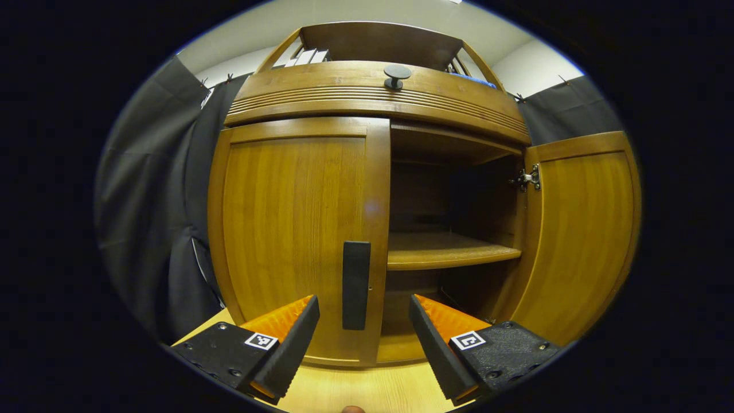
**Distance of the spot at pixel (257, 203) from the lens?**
Around 22.7 centimetres.

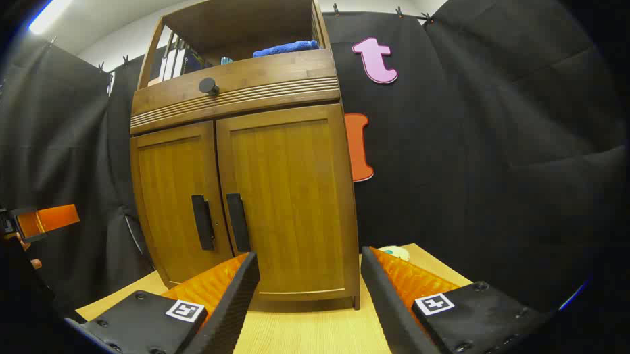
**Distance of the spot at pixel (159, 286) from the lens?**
Around 60.1 centimetres.

